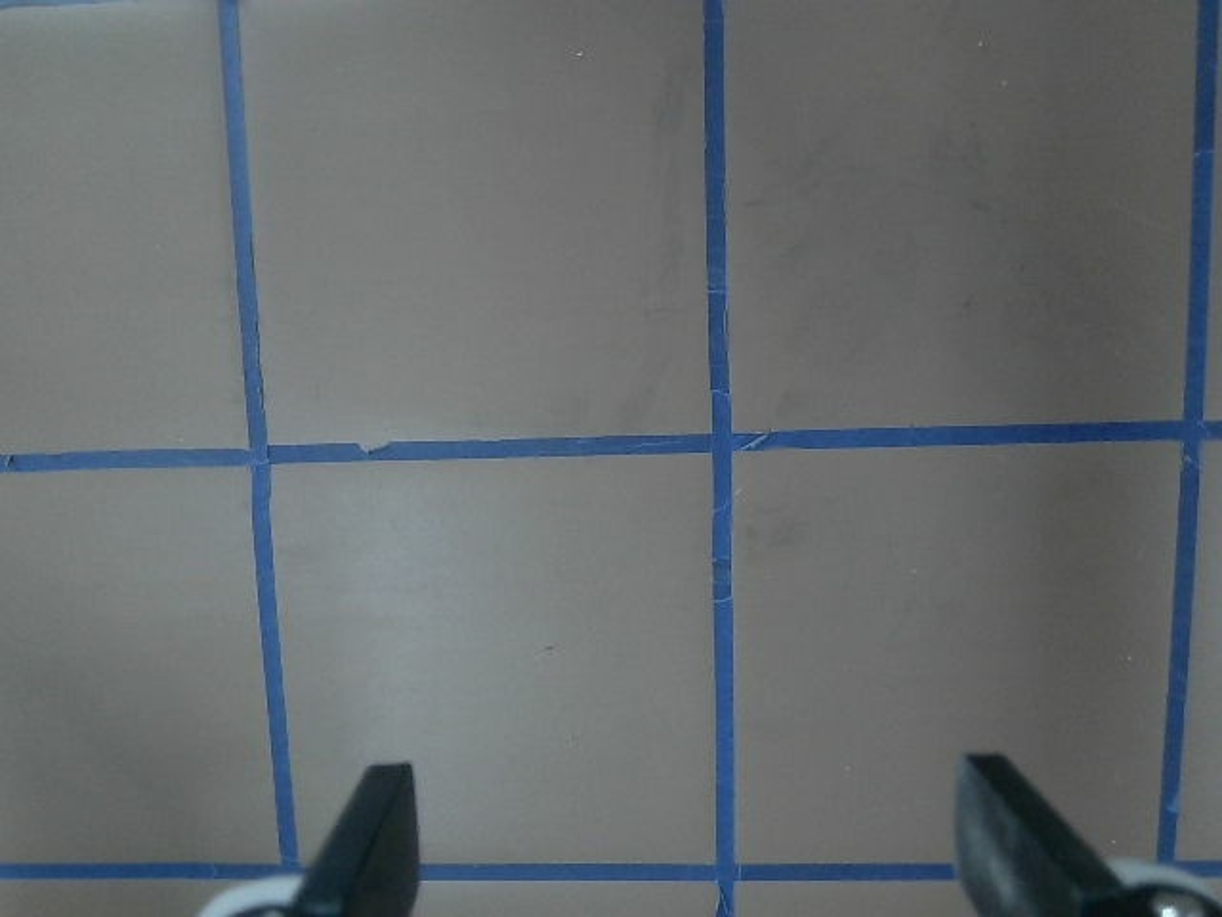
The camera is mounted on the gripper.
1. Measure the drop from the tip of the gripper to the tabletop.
30.5 cm
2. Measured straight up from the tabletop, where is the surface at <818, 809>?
0.0 cm
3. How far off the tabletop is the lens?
45.7 cm
